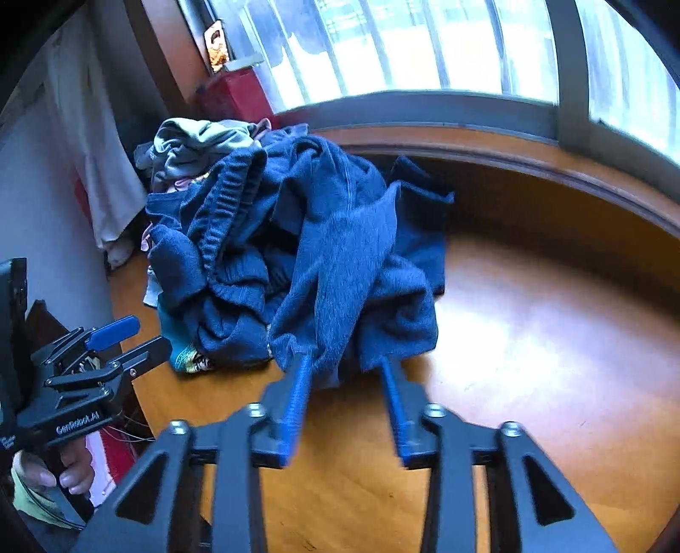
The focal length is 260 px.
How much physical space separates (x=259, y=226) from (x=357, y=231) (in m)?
0.13

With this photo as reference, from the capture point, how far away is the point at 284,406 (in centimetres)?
7.8

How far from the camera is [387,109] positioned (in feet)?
1.08

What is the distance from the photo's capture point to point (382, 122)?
0.35 metres

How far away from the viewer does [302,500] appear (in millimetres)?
149

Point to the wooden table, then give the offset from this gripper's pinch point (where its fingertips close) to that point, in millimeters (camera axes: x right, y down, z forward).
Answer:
(531, 340), offset (159, 7, 45)

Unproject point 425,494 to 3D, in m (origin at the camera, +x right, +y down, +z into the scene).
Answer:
(0.058, 0.140, 0.131)

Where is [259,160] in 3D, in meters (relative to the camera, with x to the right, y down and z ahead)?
(-0.072, -0.114, 0.204)

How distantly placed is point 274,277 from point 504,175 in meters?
0.25

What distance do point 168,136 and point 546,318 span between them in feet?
1.86

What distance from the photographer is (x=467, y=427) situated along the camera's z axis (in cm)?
6.2

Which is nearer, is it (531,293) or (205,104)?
(531,293)

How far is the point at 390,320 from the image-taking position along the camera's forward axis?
158 mm

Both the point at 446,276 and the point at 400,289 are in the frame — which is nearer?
the point at 400,289

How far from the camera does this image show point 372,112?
348 millimetres

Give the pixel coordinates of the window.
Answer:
[425, 42]

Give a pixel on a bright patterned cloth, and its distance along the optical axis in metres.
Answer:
(191, 361), 0.245 metres

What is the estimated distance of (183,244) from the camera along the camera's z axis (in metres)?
0.21

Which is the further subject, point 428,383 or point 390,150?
point 390,150

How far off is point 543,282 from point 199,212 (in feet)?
1.10
